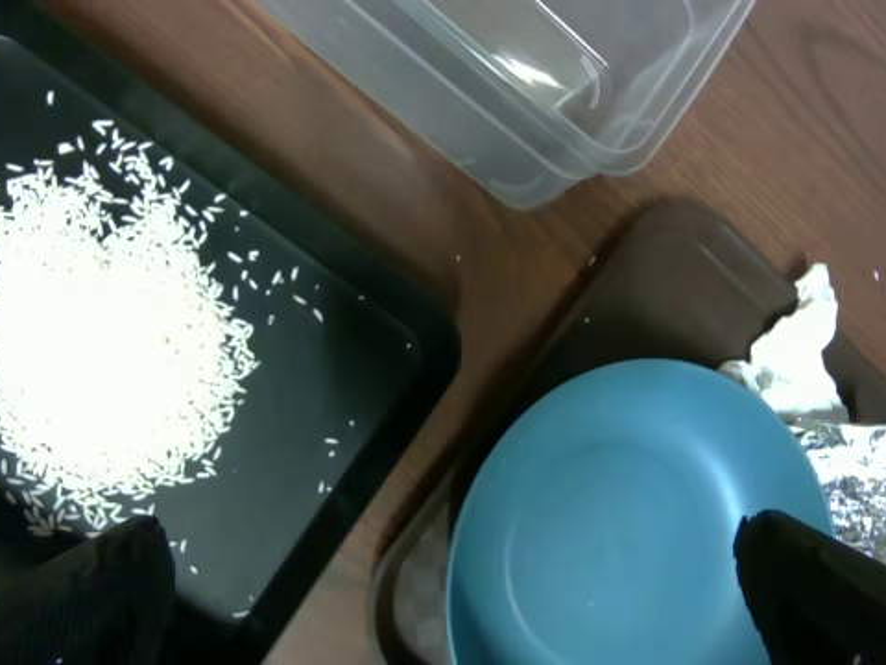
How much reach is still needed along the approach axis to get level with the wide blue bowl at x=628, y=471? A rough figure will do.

Approximately 18 cm

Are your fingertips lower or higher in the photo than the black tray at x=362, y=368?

Lower

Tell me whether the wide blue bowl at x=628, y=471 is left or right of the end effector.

Right

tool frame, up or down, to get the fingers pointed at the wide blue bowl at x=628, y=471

Down

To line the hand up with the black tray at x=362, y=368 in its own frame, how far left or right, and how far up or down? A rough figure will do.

Left: 4 cm, down: 7 cm

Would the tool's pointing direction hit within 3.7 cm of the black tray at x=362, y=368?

No

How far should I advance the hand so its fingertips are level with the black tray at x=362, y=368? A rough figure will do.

Approximately 18 cm

